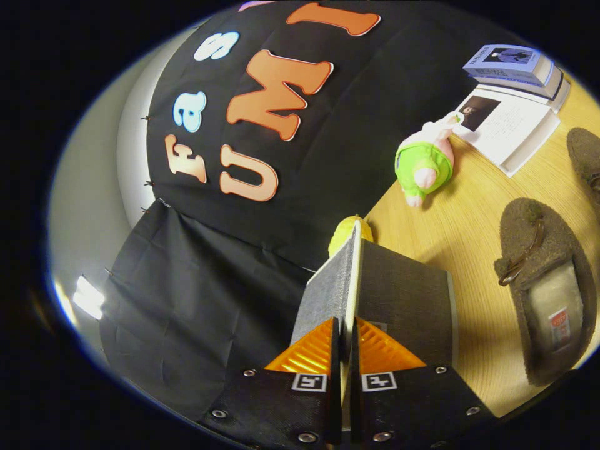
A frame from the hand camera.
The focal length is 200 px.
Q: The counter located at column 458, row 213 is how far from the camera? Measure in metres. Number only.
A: 0.269
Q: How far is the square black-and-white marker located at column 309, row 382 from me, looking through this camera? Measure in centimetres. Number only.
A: 6.0
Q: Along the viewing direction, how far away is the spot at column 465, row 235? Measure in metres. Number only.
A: 0.235
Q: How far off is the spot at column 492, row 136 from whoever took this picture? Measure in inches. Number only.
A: 7.2
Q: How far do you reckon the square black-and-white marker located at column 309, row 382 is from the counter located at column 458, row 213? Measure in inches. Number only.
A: 13.8
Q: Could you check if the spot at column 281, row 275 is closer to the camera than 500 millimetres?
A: No
